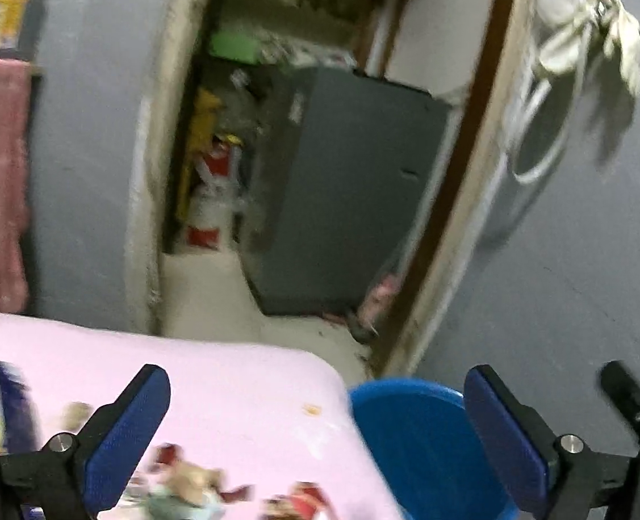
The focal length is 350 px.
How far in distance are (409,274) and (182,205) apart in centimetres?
103.8

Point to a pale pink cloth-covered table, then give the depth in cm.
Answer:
(226,385), 26.5 cm

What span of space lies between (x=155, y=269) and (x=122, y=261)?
0.258ft

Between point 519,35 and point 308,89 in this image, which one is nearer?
point 519,35

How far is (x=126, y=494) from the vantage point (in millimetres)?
152

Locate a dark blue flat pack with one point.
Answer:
[13,405]

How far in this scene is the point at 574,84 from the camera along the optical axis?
53.3cm

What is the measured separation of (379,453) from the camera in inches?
19.85

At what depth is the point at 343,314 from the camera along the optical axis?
1.322m

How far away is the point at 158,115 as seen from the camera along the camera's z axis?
516mm

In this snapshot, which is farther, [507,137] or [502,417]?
[507,137]

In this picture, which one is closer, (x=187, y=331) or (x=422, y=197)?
(x=187, y=331)

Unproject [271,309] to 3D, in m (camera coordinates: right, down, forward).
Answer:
(-0.171, 0.172, 1.212)

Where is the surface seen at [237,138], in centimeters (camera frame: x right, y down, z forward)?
(-37.5, -55.8, 150.5)

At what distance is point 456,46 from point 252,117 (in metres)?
0.930

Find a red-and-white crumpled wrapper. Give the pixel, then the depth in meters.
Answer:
(306,519), 0.146 meters

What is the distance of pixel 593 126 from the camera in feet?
1.843

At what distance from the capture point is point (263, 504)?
0.176 m

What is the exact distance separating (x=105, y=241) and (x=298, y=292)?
2.401 ft

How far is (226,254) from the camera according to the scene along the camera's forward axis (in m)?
1.566
